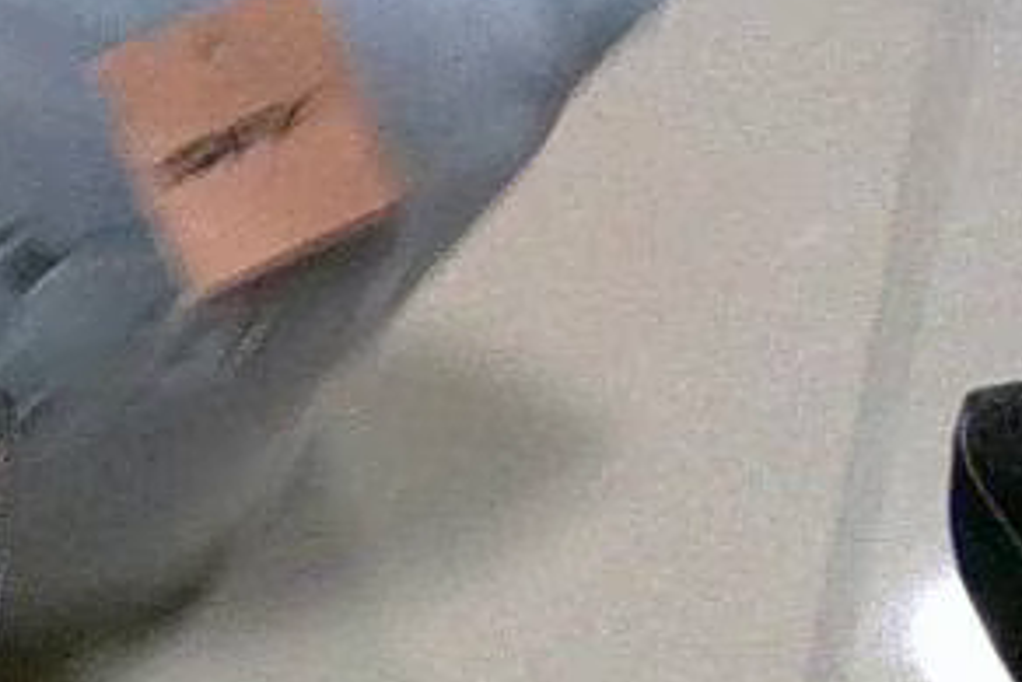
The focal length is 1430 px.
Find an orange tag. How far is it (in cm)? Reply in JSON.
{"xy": [250, 145], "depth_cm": 26.9}
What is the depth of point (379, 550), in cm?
61.2
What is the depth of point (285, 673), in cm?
58.9
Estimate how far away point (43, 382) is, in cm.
31.3
